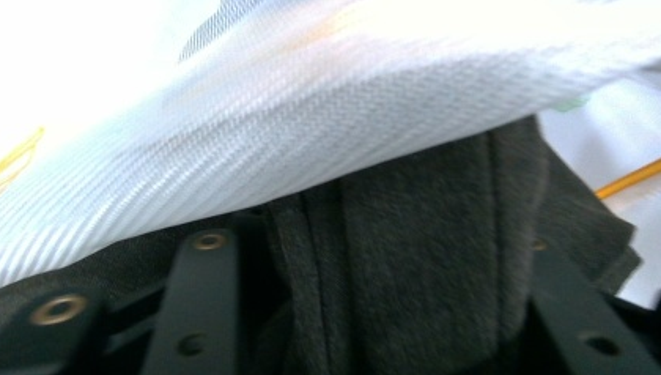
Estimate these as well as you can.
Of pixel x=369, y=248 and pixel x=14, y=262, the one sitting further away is pixel x=14, y=262.
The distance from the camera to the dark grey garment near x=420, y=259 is 6.1 cm.
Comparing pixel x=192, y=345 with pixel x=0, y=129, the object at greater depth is pixel x=0, y=129.
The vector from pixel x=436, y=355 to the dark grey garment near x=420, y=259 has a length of 1.7 cm.
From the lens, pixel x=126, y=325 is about 6.5 cm away.
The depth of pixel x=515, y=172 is 6.1 cm.
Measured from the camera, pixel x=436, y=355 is 5.9 cm away.
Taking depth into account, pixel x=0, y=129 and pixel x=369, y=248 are 19.2 cm apart.
